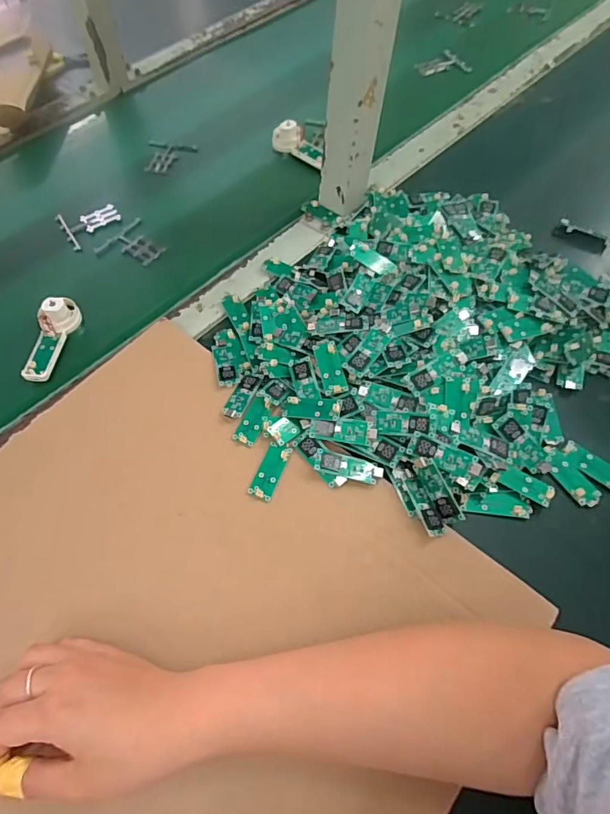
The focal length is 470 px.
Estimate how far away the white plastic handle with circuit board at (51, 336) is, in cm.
45.5
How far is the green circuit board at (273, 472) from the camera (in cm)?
37.3
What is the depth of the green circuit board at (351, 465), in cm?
36.8
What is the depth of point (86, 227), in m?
0.558
